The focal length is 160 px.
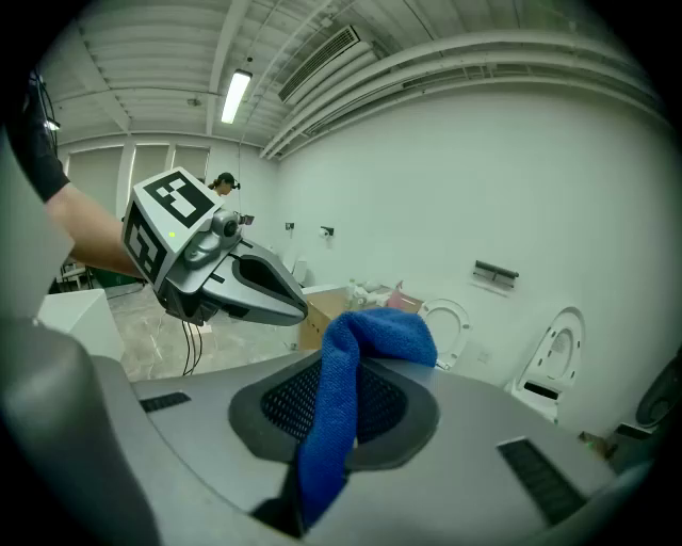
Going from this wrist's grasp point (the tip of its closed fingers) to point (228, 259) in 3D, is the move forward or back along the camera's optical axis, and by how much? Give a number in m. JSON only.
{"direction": "forward", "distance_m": 0.036}

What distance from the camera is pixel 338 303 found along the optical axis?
3.510 ft

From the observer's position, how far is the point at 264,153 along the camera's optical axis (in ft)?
8.36

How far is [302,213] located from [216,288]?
2.60m

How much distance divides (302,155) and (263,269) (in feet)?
10.16

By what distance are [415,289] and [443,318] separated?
0.42 m

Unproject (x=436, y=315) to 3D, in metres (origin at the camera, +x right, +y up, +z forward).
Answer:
(0.612, -0.278, 0.940)

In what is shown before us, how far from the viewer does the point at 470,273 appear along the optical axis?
977 millimetres

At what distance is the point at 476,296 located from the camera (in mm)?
948

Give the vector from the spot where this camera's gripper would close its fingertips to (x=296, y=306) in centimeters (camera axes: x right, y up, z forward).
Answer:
(-3.9, 1.8, 5.4)

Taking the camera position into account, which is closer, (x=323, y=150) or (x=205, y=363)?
(x=205, y=363)

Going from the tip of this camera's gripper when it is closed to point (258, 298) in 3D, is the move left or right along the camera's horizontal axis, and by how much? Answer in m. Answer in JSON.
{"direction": "left", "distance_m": 0.070}

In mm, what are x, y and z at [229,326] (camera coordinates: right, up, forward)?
(-1194, -582, 1467)

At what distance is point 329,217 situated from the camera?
2.02 meters

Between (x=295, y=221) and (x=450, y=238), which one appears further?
(x=295, y=221)

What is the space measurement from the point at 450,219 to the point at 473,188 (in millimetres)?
291

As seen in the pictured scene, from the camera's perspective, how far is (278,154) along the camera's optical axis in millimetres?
2852

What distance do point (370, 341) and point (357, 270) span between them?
1.67 m

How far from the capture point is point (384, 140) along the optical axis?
134.3 centimetres

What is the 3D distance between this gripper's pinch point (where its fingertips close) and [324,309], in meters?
0.89

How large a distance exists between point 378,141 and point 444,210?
3.378 feet

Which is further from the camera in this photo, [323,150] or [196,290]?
[323,150]

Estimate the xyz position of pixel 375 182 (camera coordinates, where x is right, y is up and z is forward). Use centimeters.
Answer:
(34.0, 90.0, 148.4)

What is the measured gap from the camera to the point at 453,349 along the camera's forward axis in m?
0.83

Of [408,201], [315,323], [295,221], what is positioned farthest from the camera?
[295,221]

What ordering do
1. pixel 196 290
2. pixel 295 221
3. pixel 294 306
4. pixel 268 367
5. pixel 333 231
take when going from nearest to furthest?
1. pixel 268 367
2. pixel 196 290
3. pixel 294 306
4. pixel 333 231
5. pixel 295 221

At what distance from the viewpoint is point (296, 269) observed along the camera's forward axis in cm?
219.5
